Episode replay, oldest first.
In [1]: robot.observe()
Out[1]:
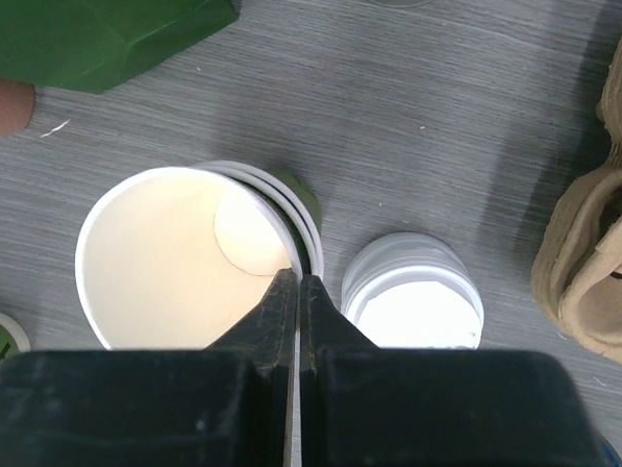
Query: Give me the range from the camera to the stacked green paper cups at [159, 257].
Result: 179 mm
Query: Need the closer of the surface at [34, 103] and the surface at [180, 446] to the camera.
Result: The surface at [180, 446]
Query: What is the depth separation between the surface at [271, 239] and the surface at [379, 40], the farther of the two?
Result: 56 mm
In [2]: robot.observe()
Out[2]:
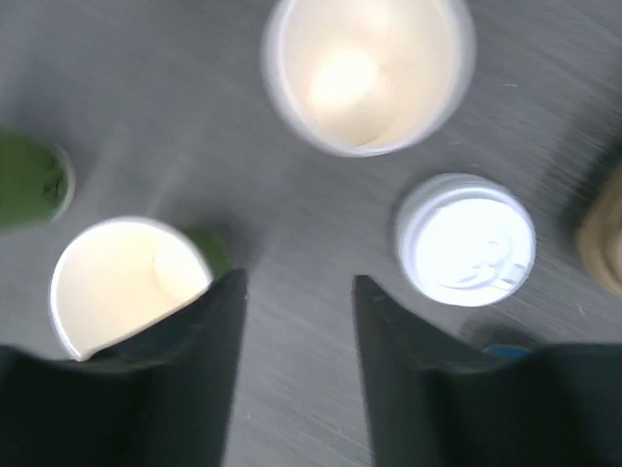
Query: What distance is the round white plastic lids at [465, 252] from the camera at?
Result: 280 mm
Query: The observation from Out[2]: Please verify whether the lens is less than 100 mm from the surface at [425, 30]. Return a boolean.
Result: False
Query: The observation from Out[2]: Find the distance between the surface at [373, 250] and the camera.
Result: 318 mm
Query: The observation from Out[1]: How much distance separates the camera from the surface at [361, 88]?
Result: 269 mm
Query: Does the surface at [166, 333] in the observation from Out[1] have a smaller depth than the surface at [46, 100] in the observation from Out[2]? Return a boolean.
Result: True
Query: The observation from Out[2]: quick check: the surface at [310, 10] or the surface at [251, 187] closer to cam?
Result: The surface at [310, 10]
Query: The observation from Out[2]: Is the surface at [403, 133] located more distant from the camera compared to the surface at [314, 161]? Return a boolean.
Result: False
